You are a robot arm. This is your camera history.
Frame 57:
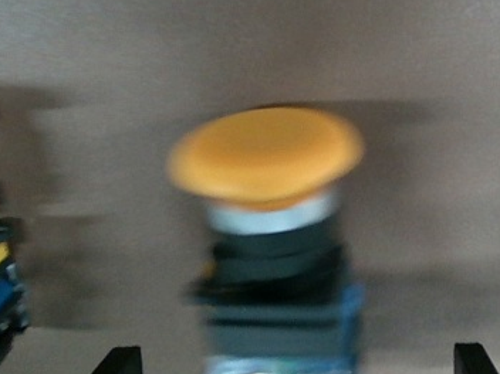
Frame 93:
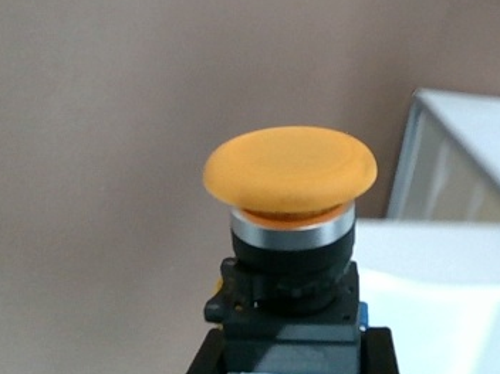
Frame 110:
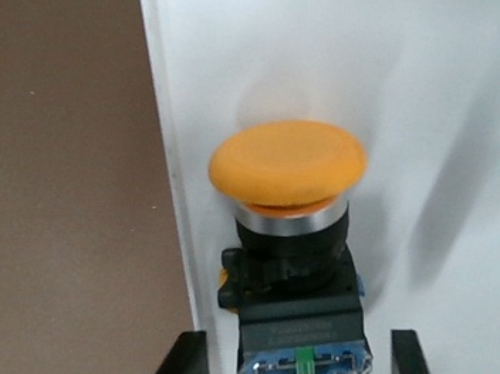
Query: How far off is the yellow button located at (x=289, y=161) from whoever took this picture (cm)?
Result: 21.9
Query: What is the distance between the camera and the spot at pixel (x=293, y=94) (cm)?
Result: 24.0
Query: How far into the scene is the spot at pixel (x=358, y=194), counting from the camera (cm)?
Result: 25.9
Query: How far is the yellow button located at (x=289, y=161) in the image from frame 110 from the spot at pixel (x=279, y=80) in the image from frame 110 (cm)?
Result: 4.1
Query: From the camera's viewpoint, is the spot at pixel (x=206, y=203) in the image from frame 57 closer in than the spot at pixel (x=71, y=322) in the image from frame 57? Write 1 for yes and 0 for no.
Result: 1
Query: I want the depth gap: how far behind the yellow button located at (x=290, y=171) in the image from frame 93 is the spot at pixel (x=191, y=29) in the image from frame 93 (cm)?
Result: 33.0
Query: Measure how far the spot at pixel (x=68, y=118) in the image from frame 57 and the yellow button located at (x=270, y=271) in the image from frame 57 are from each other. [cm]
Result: 6.8
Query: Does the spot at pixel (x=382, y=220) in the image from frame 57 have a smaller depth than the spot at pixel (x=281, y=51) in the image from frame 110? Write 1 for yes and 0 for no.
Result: 1
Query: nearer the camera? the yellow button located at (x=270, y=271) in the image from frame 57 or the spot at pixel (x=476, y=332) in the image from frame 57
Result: yellow button located at (x=270, y=271) in the image from frame 57
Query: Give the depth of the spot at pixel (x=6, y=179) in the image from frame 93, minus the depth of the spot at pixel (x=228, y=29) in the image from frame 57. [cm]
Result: 39.3
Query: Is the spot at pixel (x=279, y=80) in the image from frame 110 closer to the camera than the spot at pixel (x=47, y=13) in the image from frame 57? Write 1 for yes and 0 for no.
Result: 0
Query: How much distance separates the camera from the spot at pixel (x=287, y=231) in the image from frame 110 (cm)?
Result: 22.0
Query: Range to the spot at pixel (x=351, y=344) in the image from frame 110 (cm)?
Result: 22.7
